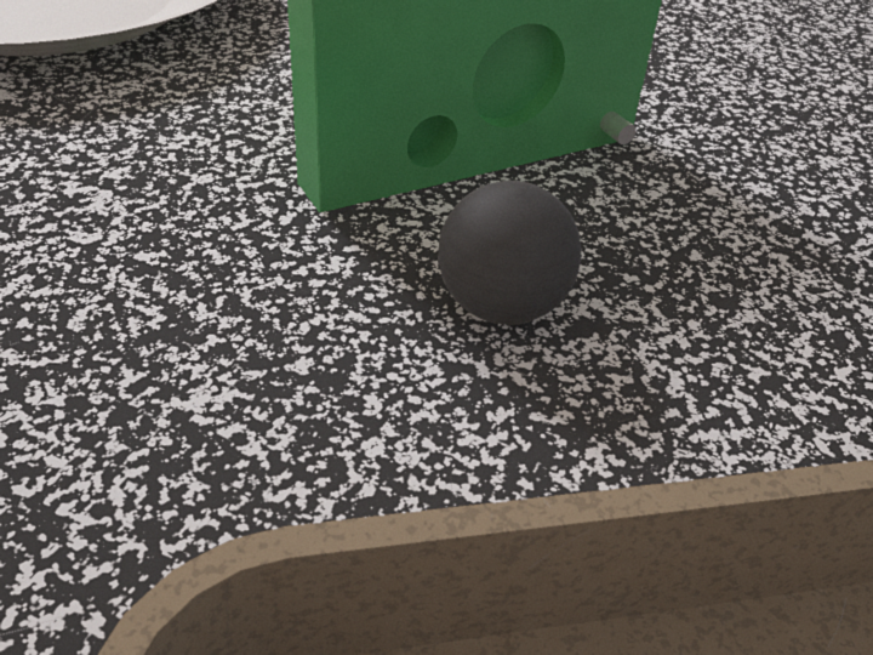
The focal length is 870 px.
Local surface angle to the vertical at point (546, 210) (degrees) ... 65
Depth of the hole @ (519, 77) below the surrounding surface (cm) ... 0.8
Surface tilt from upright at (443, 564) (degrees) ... 0
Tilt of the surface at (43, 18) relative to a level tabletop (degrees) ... 0
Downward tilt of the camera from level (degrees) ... 41
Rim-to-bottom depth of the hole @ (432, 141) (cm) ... 1.2
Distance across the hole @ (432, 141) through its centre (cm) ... 2.1
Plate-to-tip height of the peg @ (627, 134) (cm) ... 1.2
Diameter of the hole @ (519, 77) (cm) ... 3.9
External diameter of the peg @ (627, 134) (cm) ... 0.9
